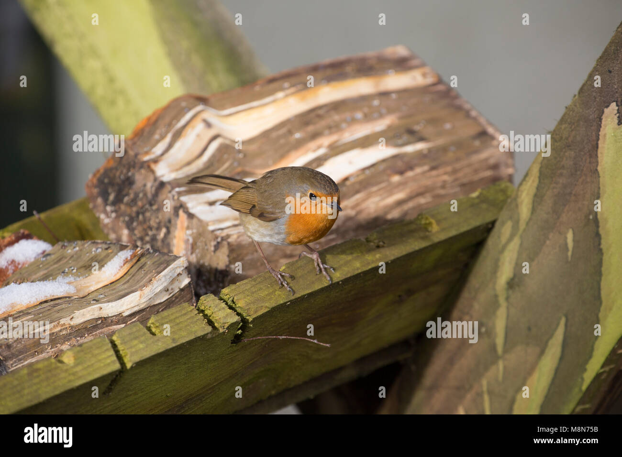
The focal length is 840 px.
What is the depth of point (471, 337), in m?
0.666
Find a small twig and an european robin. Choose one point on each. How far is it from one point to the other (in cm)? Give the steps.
Small twig: at (288, 337), depth ≈ 58.7 cm
European robin: at (282, 210), depth ≈ 63.8 cm
Difference in the image plane ≈ 9.0 cm
Depth difference = 63.8 - 58.7 = 5.1 cm
Total distance = √(difference in the image plane² + depth difference²) = √(9.0² + 5.1²) = 10.3 cm
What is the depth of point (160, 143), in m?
0.727
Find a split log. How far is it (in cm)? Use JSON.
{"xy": [307, 127], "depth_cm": 73.8}
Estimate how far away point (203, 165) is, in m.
0.716
